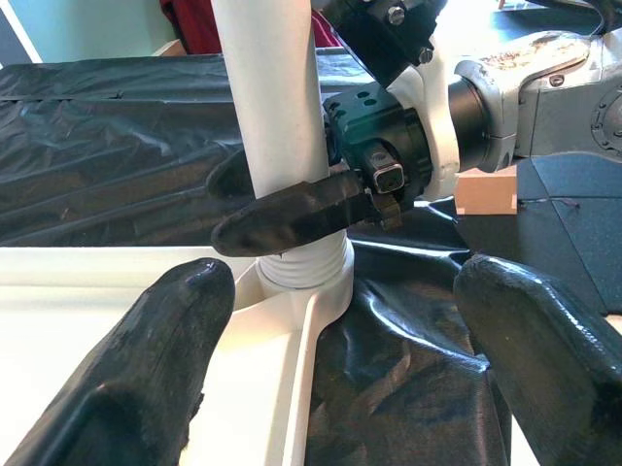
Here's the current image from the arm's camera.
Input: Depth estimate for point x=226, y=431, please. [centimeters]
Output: 16.8 centimeters
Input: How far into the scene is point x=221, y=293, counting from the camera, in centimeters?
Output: 9.0 centimeters
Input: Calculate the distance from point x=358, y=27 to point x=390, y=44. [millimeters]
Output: 14 millimeters
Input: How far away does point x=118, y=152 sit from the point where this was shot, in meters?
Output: 0.430 meters
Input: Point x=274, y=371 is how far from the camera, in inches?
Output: 7.3 inches
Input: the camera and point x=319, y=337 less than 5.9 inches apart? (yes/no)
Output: no
